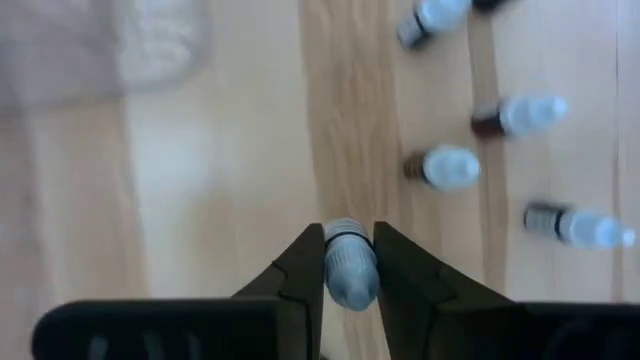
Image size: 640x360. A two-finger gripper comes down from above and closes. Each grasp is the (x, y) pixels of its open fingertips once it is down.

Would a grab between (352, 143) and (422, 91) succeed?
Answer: No

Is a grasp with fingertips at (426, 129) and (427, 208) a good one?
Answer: Yes

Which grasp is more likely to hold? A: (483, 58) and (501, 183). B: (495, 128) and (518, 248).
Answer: A

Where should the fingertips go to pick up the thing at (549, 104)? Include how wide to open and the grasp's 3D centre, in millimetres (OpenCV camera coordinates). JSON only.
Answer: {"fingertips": [[493, 83], [508, 157]], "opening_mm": 38, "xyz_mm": [90, -32, 163]}

